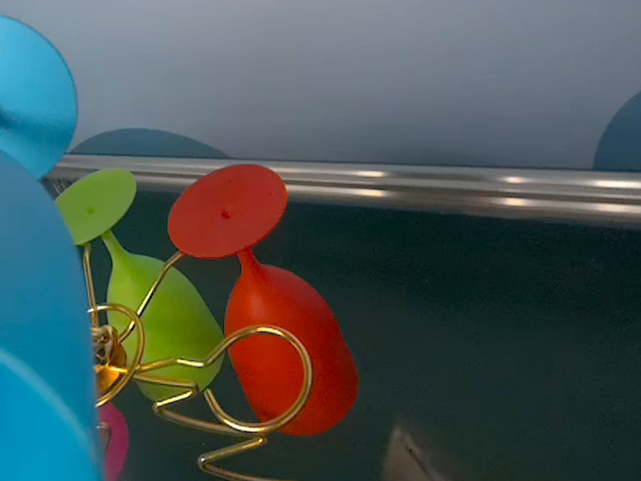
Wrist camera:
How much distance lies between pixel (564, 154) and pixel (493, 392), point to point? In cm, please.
The distance is about 22.5 centimetres.

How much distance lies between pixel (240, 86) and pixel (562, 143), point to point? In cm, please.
The distance is about 33.1 centimetres.

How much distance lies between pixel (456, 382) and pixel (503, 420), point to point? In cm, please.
The distance is about 4.4 centimetres.

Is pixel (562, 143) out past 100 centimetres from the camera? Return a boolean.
false

